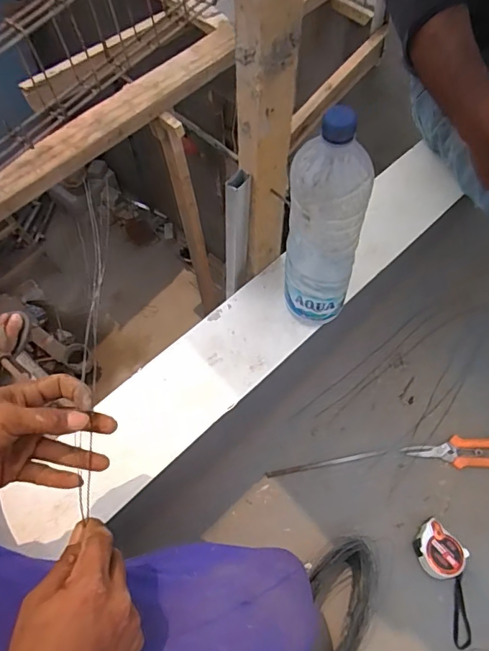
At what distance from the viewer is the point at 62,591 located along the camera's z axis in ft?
1.139

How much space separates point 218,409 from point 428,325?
485mm

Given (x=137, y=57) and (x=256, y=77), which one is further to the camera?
(x=137, y=57)

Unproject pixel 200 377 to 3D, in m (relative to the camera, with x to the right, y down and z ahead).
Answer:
(-0.059, 0.073, 0.646)

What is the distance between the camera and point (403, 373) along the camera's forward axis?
850 mm

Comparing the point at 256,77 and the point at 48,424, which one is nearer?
the point at 48,424

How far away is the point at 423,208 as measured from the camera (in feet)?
2.549

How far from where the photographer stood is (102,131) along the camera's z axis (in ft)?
5.764

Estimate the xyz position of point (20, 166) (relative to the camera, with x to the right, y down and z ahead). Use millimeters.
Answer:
(-732, -520, 1627)

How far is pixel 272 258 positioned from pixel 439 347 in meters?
0.383

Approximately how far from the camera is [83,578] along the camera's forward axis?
1.145 ft

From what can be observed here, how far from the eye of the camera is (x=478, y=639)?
2.131 feet

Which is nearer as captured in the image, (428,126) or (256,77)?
(256,77)

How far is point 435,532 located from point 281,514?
23.9 cm

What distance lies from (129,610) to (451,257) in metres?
0.841

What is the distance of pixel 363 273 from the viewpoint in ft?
2.400

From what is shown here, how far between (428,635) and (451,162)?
0.729 meters

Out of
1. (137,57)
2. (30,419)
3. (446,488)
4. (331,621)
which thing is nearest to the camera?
(30,419)

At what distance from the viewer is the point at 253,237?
2.167ft

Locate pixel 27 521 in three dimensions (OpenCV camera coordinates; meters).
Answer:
(-0.256, 0.234, 0.566)

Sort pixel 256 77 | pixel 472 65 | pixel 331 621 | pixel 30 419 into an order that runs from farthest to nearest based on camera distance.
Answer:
pixel 331 621, pixel 472 65, pixel 256 77, pixel 30 419

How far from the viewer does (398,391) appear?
83.5 centimetres

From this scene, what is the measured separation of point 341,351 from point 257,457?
24.4 cm
